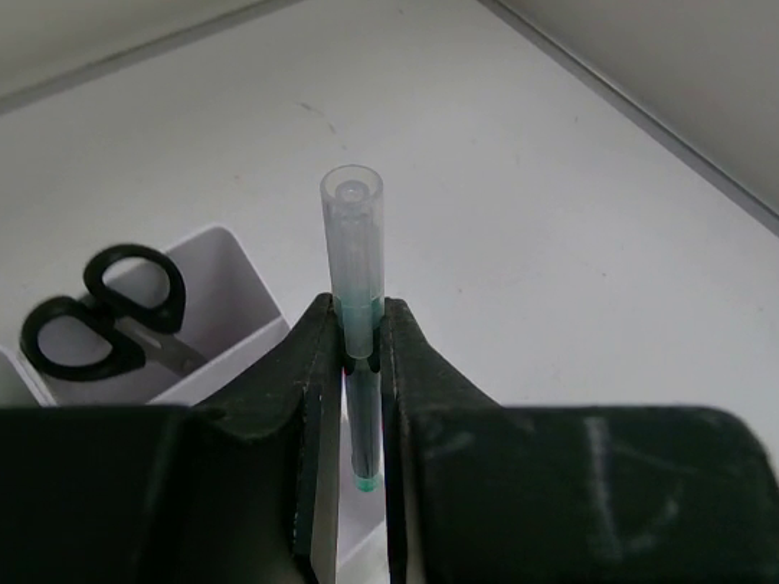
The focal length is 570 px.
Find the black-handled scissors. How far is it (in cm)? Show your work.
Position in the image: (136, 331)
Endpoints: (26, 318), (185, 307)
Apparent size = √((185 - 26)² + (318 - 307)²) = 159 px
Real size ≈ 6.2 cm
Depth = focal length × real size / apparent size = 570 × 6.2 / 159 = 22.2 cm
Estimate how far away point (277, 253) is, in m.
0.40
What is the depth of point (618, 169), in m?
0.52
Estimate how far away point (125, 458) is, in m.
0.03
